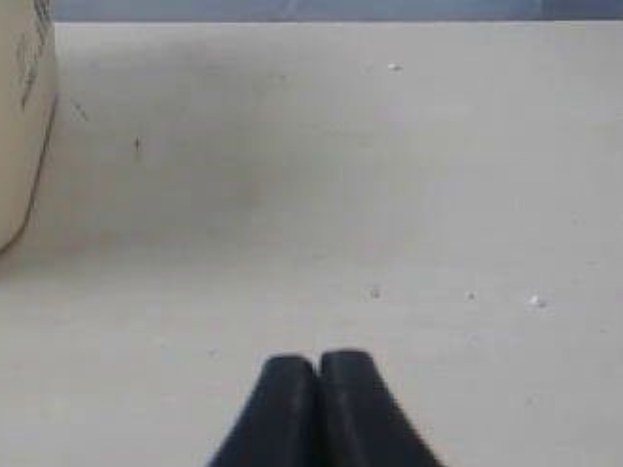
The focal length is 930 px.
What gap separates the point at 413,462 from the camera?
0.297 feet

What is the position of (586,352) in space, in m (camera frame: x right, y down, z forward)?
(0.113, 0.049, 0.391)

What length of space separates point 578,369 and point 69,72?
359 millimetres

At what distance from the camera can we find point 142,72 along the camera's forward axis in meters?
0.582

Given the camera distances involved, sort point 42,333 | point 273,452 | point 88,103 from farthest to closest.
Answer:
point 88,103 > point 42,333 > point 273,452

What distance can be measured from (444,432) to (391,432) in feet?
0.874

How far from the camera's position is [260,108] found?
1.806 ft

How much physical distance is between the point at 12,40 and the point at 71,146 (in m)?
0.115

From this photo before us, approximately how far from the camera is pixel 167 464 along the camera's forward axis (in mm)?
337

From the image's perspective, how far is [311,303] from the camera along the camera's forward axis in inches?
16.10

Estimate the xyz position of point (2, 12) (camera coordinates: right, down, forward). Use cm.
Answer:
(-12.9, -9.3, 38.6)

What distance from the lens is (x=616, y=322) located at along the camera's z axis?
407mm

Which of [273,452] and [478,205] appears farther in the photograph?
[478,205]

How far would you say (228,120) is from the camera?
0.538 meters

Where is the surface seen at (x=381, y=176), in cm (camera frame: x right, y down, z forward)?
(3.7, -3.0, 49.6)

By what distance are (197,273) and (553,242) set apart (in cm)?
17.1

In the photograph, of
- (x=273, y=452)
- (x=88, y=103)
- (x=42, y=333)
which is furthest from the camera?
(x=88, y=103)

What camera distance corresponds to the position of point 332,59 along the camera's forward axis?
1.994 feet

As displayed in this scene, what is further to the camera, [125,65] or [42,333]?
[125,65]

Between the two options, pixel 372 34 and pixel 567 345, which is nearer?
pixel 567 345

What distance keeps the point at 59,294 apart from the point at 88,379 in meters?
0.054

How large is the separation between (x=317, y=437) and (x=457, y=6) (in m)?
0.698

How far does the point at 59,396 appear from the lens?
361mm
